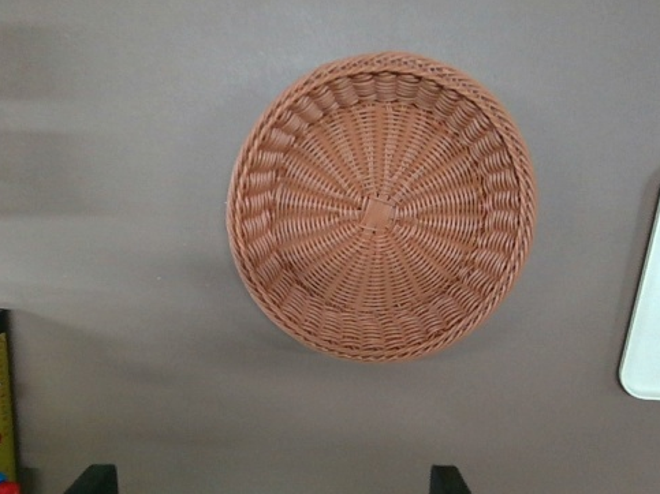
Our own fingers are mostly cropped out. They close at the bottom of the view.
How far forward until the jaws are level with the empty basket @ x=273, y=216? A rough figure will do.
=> Around 407 millimetres.
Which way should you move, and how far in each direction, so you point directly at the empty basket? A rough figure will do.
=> 31 millimetres to the left, 78 millimetres up.
